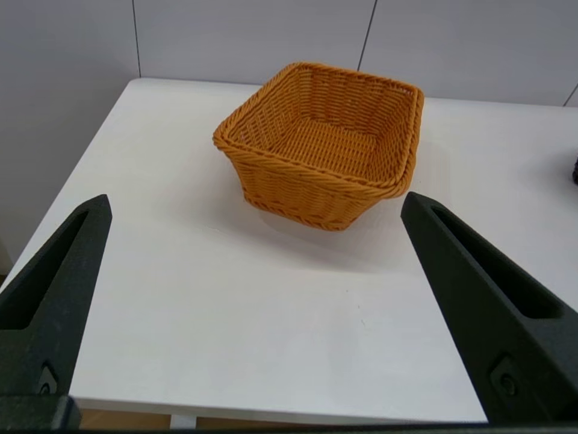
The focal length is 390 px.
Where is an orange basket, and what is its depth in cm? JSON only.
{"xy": [317, 140], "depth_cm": 57.4}
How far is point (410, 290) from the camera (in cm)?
37.5
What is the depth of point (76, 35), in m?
0.684
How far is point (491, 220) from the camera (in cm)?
46.8
